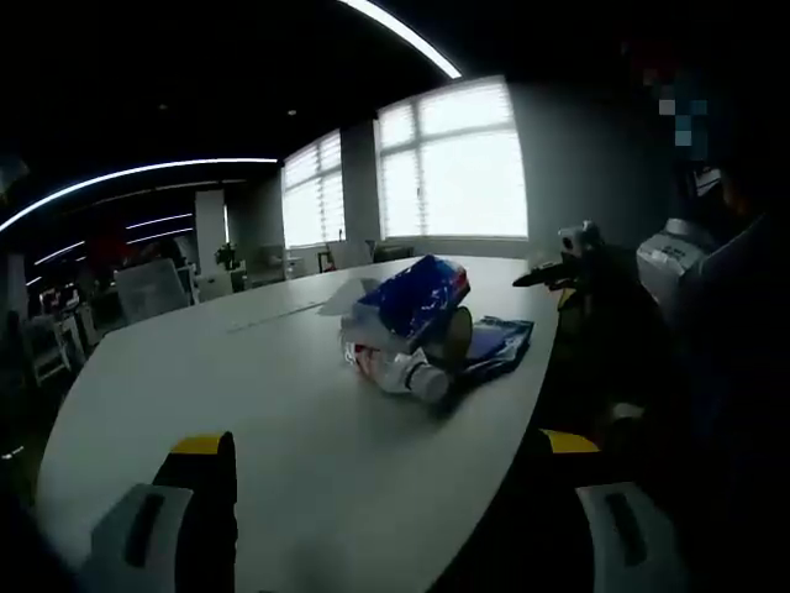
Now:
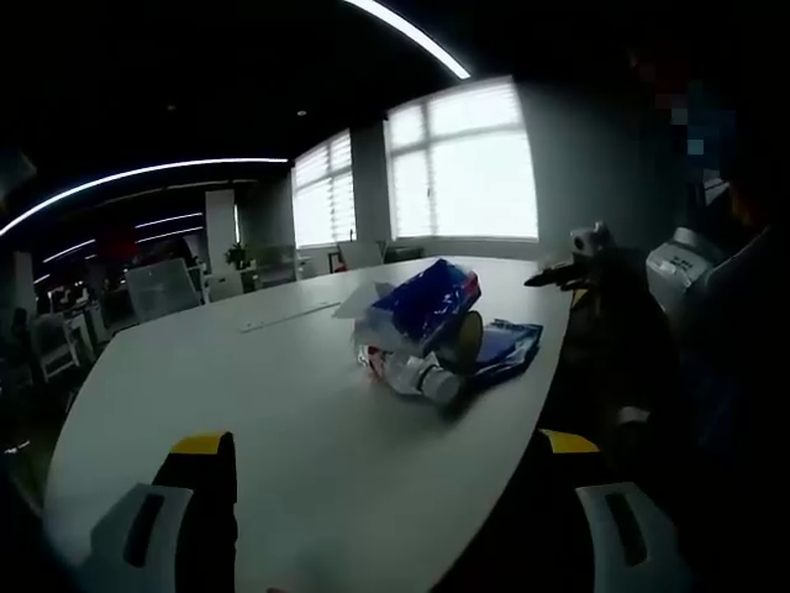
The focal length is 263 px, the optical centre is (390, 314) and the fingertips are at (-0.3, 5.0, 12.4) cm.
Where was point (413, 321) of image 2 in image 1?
[400, 317]
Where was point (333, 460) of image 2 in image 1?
[322, 460]
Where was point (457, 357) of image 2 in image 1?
[445, 354]
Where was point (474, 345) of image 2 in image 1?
[463, 341]
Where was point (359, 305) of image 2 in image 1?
[345, 302]
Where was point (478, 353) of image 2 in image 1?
[467, 350]
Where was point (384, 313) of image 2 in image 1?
[370, 309]
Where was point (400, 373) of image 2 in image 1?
[388, 371]
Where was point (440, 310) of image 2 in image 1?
[427, 306]
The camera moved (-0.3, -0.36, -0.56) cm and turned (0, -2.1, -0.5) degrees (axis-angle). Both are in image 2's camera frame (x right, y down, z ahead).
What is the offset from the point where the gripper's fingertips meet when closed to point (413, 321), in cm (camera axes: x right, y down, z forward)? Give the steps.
Same point in image 1: (400, 317)
Lens distortion: small
With the camera's turn undone = (400, 317) rotated by (0, 2.1, 0.5) degrees = (410, 317)
Parallax in y = 317 − 321 = -4 px, too small to triangulate
Depth by eye ≈ 26.0 cm
Right of the camera = (x − centre x) × depth / focal length = (413 − 390) × 26.0 / 263 = 2.3 cm
Down from the camera = (y − centre y) × depth / focal length = (321 − 314) × 26.0 / 263 = 0.7 cm
Offset = (right, down, depth) − fingertips = (2.3, 0.7, 26.0) − (-0.3, 5.0, 12.4) = (2.6, -4.3, 13.6) cm
Would the fingertips close on that exact spot? no
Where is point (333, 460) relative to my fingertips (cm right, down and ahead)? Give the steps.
Same point in image 1: (322, 460)
Lens distortion: too large to triangulate
Depth by eye ≈ 19.8 cm
Right of the camera ≈ -4.9 cm
Down from the camera ≈ 12.6 cm
Offset = (right, down, depth) − fingertips = (-4.9, 12.6, 19.8) − (-0.3, 5.0, 12.4) = (-4.6, 7.6, 7.4) cm
Would the fingertips close on that exact spot? no
